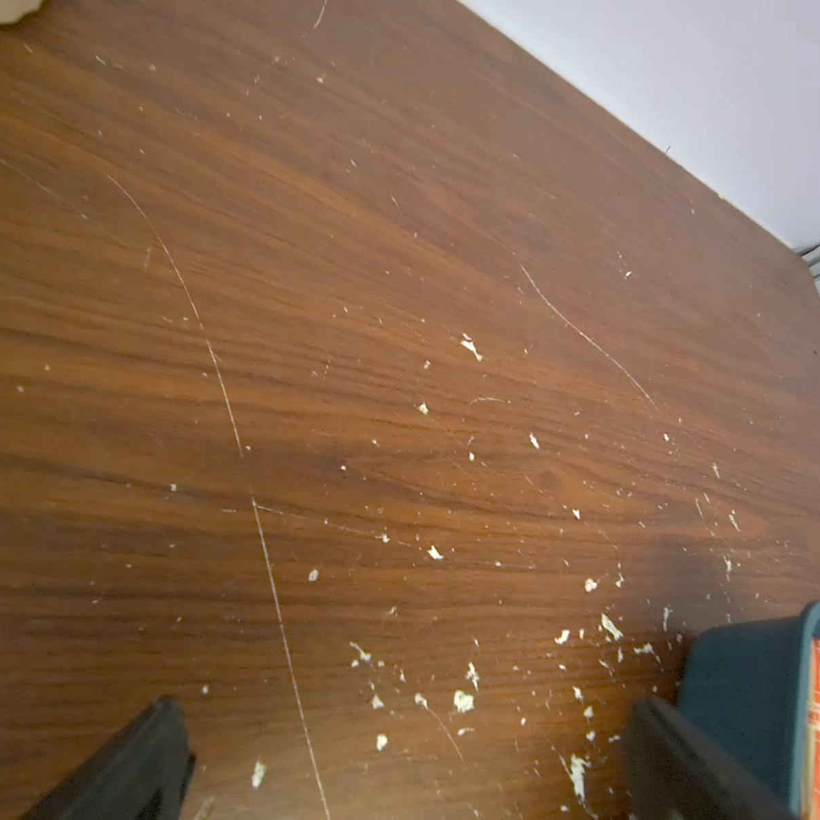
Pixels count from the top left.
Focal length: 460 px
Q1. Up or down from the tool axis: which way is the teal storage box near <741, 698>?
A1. Down.

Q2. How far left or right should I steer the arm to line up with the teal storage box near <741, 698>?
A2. Right 15.2 centimeters.

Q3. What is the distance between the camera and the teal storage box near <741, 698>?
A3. Around 20.6 centimeters.

